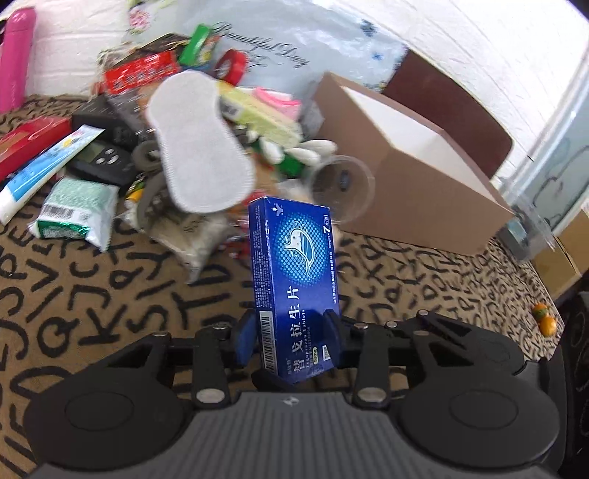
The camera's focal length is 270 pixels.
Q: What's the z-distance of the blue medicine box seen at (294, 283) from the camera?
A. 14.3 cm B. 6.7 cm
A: A.
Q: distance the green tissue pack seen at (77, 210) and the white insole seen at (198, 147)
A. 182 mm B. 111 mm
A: B.
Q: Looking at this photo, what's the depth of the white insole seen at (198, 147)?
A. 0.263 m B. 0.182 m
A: B.
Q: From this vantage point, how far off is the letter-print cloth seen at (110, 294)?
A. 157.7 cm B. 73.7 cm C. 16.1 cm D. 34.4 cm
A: C.
